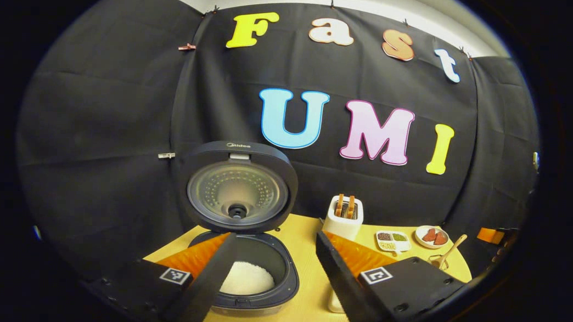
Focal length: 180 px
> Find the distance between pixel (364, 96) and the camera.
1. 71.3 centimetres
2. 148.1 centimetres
1
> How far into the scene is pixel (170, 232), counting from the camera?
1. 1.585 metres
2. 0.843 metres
2
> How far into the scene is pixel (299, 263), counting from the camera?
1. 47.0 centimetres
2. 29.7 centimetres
1
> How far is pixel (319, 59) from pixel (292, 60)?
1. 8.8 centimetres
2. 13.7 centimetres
2
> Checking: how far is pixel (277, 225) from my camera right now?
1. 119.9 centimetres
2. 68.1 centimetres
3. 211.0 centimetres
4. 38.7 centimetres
4
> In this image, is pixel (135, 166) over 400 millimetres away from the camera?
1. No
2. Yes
2
